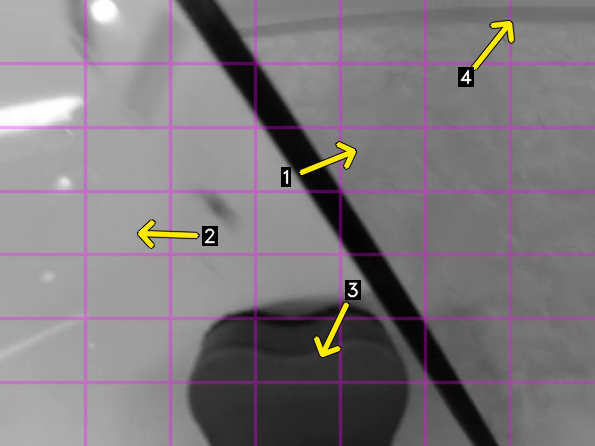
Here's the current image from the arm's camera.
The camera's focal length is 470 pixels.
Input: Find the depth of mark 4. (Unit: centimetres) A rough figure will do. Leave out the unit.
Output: 29
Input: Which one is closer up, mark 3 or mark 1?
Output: mark 3
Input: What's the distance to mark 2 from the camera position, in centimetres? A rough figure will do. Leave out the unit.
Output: 9
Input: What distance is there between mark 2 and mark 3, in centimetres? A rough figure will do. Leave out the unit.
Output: 4
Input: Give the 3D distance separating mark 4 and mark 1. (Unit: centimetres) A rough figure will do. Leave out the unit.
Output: 14
